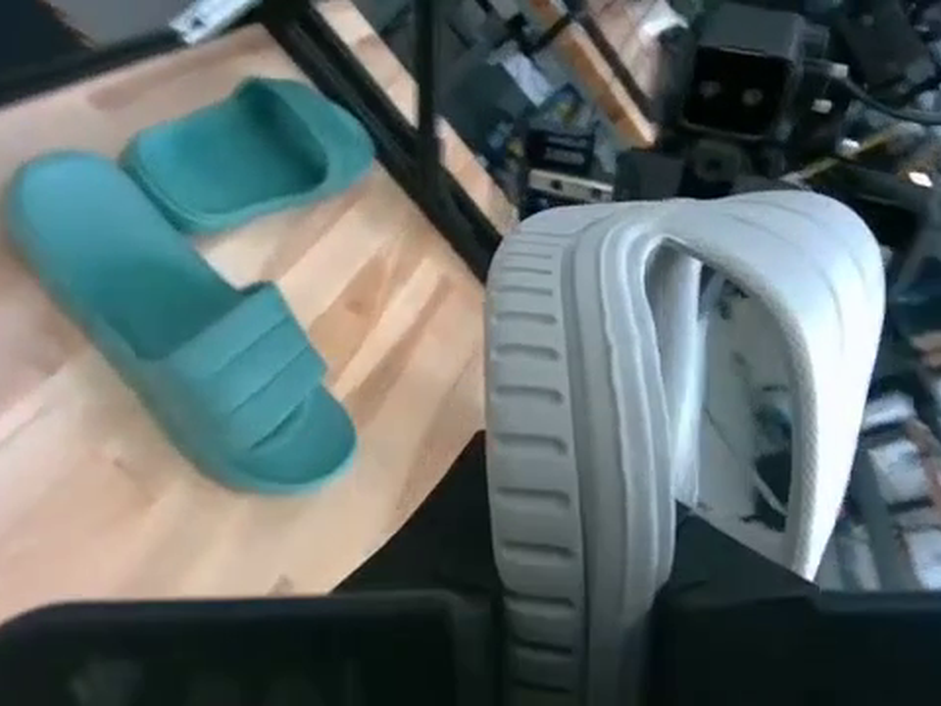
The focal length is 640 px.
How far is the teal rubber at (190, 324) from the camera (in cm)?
38.1
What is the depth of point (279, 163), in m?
0.52
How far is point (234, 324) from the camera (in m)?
0.38
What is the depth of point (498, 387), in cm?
7.3
